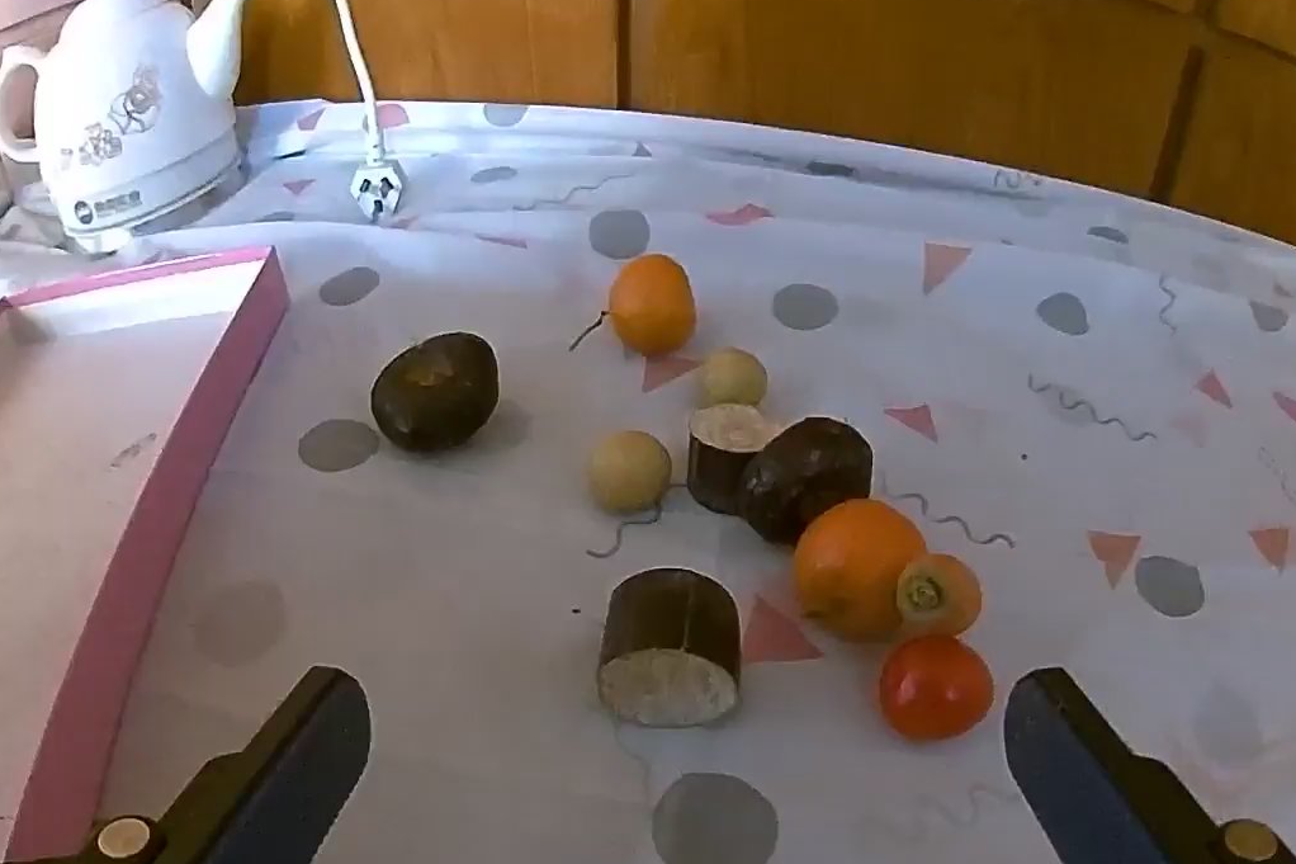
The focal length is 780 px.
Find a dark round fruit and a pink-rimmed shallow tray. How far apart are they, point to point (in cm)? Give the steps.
Dark round fruit: pixel (438, 393), depth ≈ 25.8 cm
Pink-rimmed shallow tray: pixel (85, 405), depth ≈ 27.5 cm
Difference across the image ≈ 18.4 cm
Depth difference = 27.5 - 25.8 = 1.7 cm
Straight-line distance = √(difference across the image² + depth difference²) = √(18.4² + 1.7²) = 18.5 cm
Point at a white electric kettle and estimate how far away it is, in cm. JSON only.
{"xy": [135, 124], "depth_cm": 37.2}
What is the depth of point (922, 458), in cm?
28.6
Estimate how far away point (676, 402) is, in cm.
30.3
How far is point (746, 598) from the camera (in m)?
0.23
